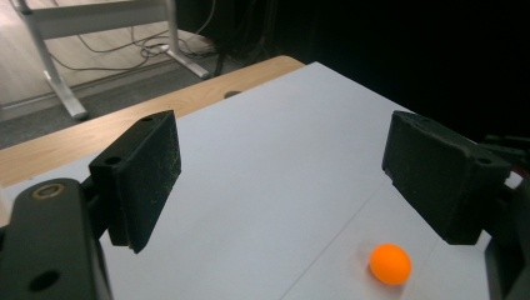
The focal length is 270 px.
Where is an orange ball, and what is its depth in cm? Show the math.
Position in the image: (390, 264)
Edge pixels: (370, 264), (411, 264)
Apparent span = 411 - 370 = 41 px
Physical span ~ 4.0 cm
Distance from the camera = focal length * physical span / apparent span = 270 * 4.0 / 41 = 26.3 cm
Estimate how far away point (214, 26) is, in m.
1.918
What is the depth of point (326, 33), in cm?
143.4
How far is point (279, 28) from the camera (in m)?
1.644
